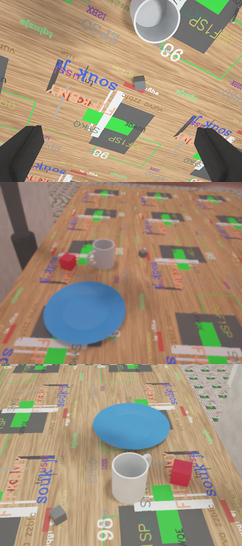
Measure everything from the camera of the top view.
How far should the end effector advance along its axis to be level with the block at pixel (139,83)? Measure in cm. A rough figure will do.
About 33 cm.
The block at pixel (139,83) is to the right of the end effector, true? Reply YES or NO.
YES.
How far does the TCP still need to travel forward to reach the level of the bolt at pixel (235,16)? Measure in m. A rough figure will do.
About 0.33 m.
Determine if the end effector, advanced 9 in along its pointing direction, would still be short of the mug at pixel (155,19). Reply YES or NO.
YES.
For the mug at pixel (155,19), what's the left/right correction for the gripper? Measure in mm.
65 mm right.
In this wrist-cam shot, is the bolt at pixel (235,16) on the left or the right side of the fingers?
Right.
